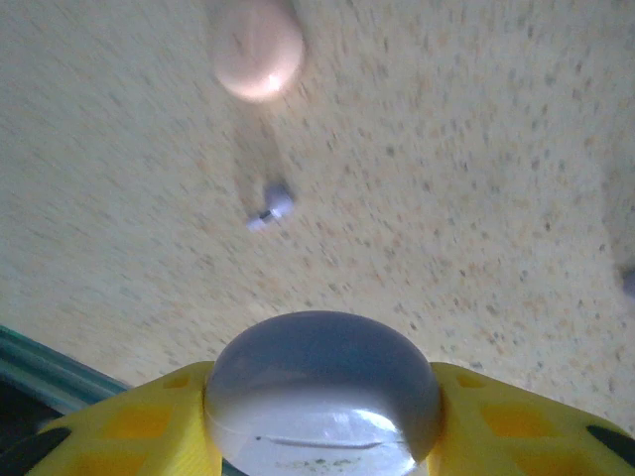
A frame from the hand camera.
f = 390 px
Q: From where the camera stands, is the spot at pixel (521, 47) or the lilac charging case at (322, 383) closer?
A: the lilac charging case at (322, 383)
Q: Tell me the distance from the viewpoint to the spot at pixel (538, 354). Roughly is fine. Don't use digits.
A: one hundred seventy-four millimetres
Q: what depth is the spot at pixel (583, 367) at
Roughly is fine. Don't use digits.
A: one hundred sixty-eight millimetres
Q: Is distance camera to the spot at pixel (350, 38) smaller than 100 millimetres? (Y/N)
A: N
Q: Could you figure out which of the spot at pixel (144, 373) and the spot at pixel (224, 39) is farther away?
A: the spot at pixel (144, 373)
Q: Give me the range from the camera to the spot at pixel (584, 26). Roughly is fine. Don't use digits.
A: one hundred fifty-one millimetres
Q: Could you work out the distance between the lilac charging case at (322, 383) and the spot at pixel (224, 39)? Roughly is fine. Don't use digits.
A: one hundred seventy-six millimetres
